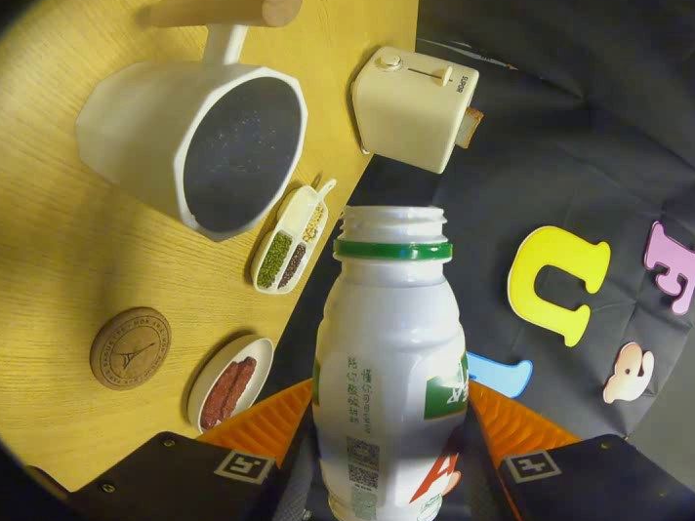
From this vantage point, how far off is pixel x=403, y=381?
8.8 cm.
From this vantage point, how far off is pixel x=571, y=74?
56.2 cm.
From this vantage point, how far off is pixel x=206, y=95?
9.0 cm.
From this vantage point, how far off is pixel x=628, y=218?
60.5 cm.
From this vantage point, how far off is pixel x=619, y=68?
42.7 cm.
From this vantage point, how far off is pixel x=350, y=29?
29.8 cm.
